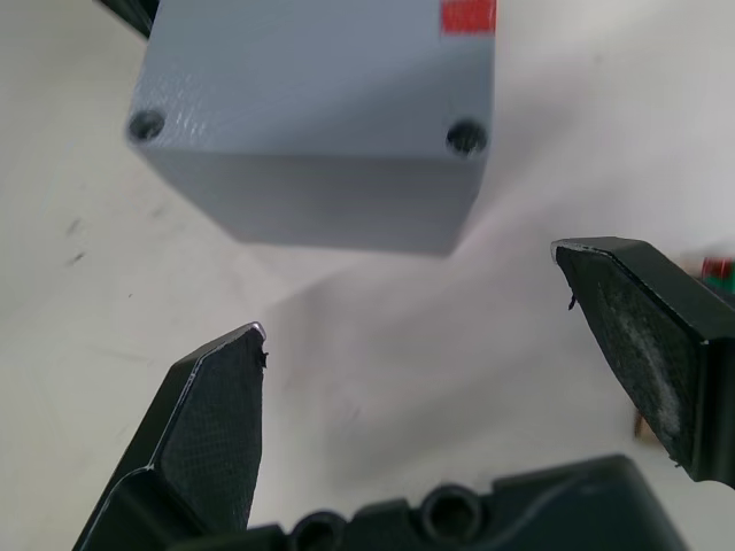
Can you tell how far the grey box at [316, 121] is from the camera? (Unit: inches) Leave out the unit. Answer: 3.1
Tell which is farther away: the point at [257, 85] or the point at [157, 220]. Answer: point at [157, 220]
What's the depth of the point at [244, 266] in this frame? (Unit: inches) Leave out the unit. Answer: 4.9
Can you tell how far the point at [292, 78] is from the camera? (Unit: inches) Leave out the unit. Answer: 3.2
